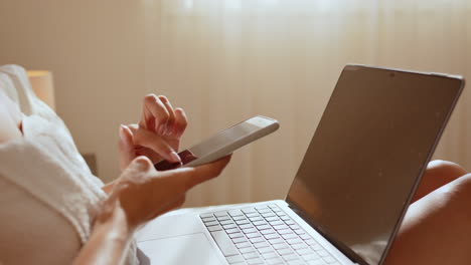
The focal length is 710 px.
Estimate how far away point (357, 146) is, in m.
0.826
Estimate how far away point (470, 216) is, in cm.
81.8
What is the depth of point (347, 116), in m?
0.867
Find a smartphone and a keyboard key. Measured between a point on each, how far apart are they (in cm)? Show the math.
Smartphone: pixel (222, 143), depth ~ 76.9 cm
Keyboard key: pixel (224, 243), depth ~ 82.5 cm
Offset across the image ~ 11.8 cm
Depth offset = 82.5 - 76.9 = 5.6 cm
Total distance = sqrt(offset across the image**2 + depth offset**2) = sqrt(11.8**2 + 5.6**2) = 13.1 cm
